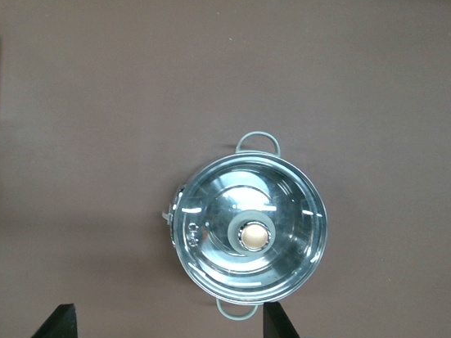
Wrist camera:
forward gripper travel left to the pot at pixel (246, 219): 11.5 inches
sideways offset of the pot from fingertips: 3.7 inches right
